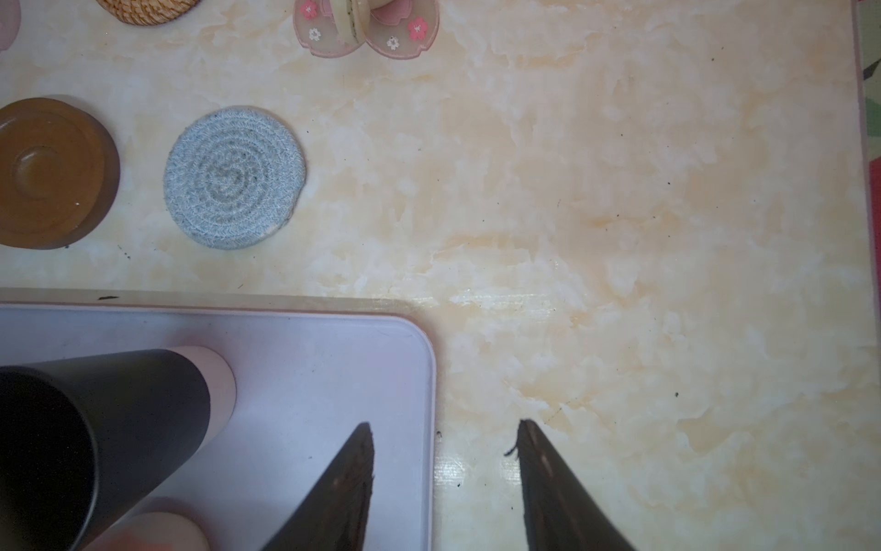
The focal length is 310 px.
Determine the axial distance between the fingertips and the grey crocheted coaster at pixel (x=234, y=169).
Answer:
~18.5 centimetres
Quick one: in the hand's frame, is the bare pink flower coaster at pixel (x=402, y=31) up or down from the tool line, and how far?
Answer:
13.3 centimetres up
In gripper-forward terms, how far away is the bare pink flower coaster at pixel (x=402, y=31) from the tips?
Answer:
~24.7 centimetres
